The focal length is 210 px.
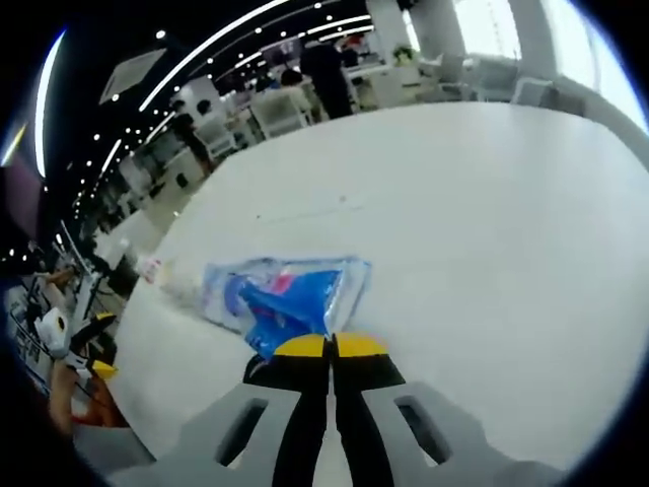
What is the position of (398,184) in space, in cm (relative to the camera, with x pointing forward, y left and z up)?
(37.9, -12.9, 10.3)

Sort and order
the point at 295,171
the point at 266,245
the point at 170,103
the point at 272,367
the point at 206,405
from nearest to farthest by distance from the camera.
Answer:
the point at 272,367, the point at 206,405, the point at 266,245, the point at 295,171, the point at 170,103

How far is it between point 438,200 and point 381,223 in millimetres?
107

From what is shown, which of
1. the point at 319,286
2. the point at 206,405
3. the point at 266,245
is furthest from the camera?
the point at 266,245

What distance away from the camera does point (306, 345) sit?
0.091 m

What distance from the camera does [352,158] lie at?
19.79 inches

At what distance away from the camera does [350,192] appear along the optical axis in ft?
1.343

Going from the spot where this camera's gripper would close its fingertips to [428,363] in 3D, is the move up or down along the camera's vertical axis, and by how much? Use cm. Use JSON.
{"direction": "down", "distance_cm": 7.1}

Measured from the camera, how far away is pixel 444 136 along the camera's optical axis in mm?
456

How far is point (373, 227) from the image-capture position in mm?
326

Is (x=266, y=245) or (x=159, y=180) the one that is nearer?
(x=266, y=245)

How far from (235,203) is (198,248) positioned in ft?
0.539

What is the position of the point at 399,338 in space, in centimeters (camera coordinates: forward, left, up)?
(20.6, -7.5, -10.7)

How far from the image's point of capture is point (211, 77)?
10.997 feet

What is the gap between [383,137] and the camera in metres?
0.539

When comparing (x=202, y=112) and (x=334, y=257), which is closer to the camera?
(x=334, y=257)

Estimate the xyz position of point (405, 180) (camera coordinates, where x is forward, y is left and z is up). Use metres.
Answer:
(0.381, -0.145, 0.113)

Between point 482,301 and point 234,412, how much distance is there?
252 mm

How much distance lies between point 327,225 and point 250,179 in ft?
1.330

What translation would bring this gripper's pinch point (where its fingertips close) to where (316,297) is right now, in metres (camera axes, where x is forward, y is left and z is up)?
(0.004, 0.019, 0.019)

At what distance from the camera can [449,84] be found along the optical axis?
1531 mm

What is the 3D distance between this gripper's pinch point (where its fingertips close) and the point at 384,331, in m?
0.113

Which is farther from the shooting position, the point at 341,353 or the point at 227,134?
the point at 227,134

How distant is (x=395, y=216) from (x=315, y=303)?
9.45 inches

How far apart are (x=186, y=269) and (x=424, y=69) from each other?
3200 millimetres

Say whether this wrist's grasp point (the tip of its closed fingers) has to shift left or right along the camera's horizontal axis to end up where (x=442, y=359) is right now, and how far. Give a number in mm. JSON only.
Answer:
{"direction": "right", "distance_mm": 104}

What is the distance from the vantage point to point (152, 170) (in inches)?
143.05
